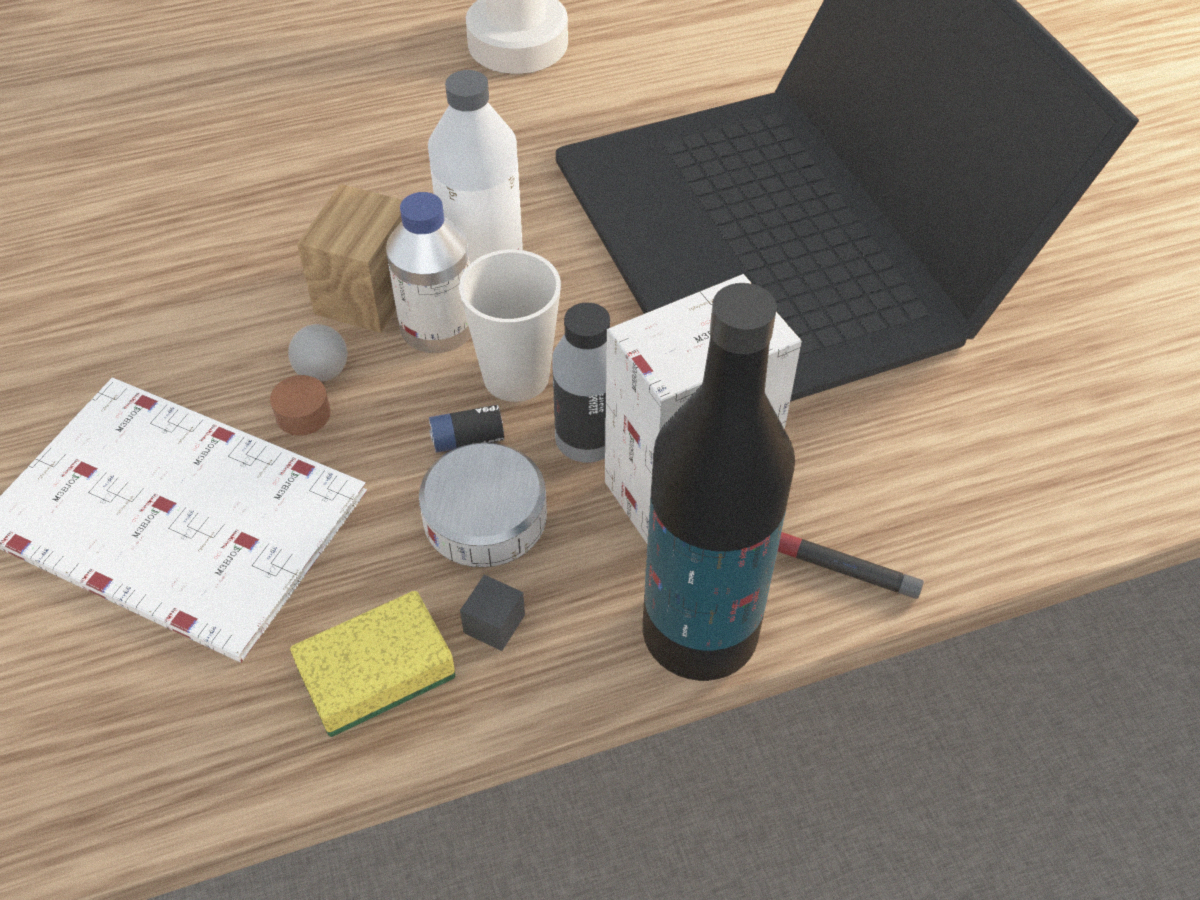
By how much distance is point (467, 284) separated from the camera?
899 millimetres

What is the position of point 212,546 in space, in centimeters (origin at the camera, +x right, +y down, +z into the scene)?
(-26.0, 6.5, 86.1)

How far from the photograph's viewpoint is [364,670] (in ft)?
2.571

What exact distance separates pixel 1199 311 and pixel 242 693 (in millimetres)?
772

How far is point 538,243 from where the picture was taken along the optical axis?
3.458 feet

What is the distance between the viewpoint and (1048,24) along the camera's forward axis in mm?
1243

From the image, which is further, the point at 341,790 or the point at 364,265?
the point at 364,265

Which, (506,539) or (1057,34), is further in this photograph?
(1057,34)

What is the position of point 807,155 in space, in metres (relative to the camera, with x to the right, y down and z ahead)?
(0.178, -0.253, 1.103)

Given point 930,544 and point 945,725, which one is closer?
point 930,544

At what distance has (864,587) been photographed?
2.806 feet

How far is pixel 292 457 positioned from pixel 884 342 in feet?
1.465

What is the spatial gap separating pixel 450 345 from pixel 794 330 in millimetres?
262

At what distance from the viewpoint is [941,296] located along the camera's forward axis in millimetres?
997

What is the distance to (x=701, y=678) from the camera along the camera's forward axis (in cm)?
81.0

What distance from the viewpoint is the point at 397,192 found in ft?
3.579

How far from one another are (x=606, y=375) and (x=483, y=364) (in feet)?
0.472
